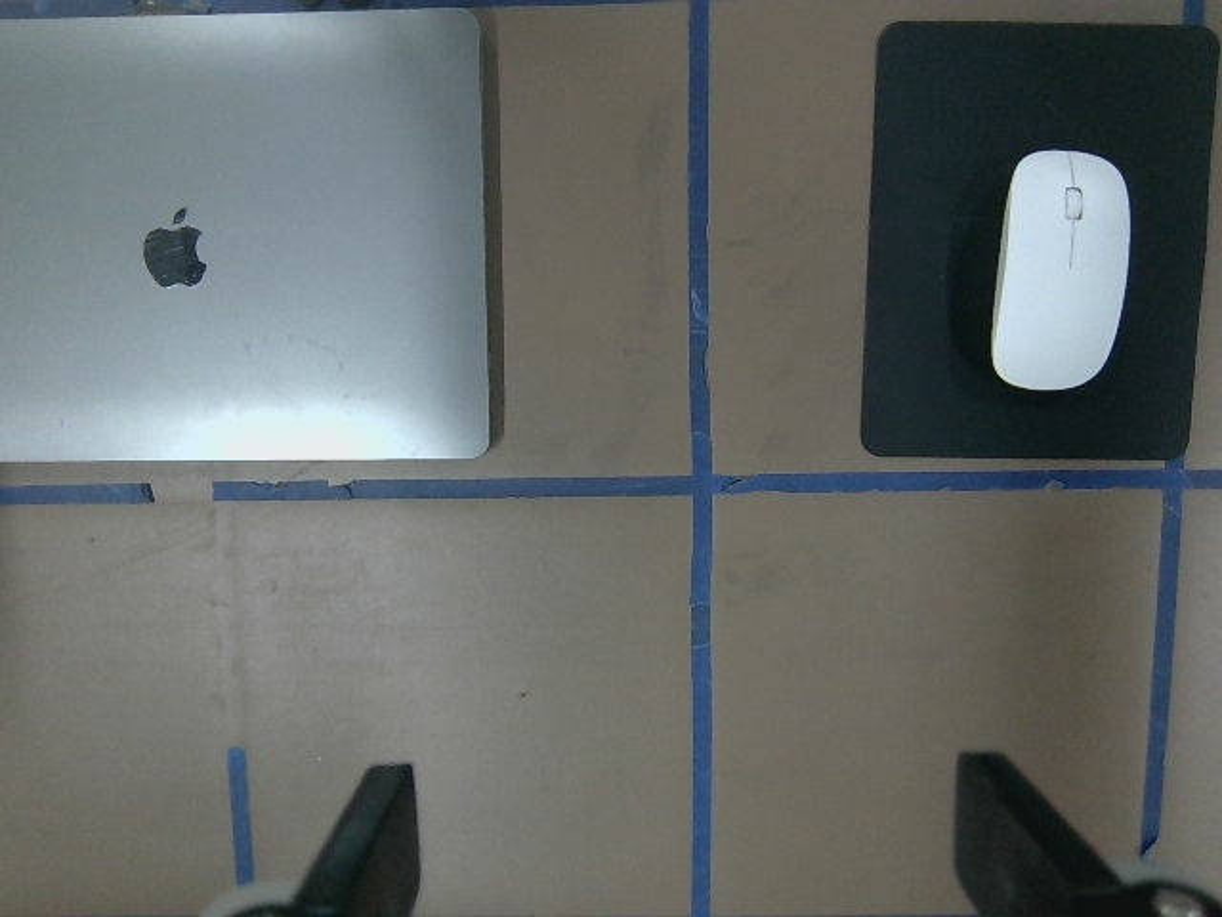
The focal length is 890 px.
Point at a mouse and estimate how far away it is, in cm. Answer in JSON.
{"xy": [1062, 256], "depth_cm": 40.7}
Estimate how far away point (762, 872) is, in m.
0.473
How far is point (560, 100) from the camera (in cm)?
42.5
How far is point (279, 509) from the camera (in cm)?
45.2
